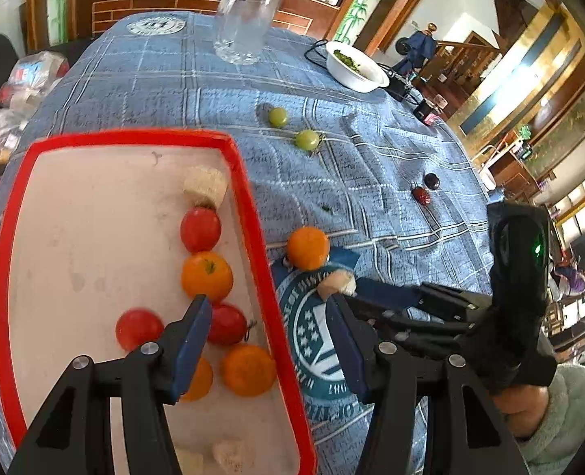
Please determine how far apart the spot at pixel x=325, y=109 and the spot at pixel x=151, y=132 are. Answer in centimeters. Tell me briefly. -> About 24.1 centimeters apart.
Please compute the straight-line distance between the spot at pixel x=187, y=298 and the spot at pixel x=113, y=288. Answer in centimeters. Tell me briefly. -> Just about 5.6 centimeters.
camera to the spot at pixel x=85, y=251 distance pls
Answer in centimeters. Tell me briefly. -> 13.9 centimeters, roughly.
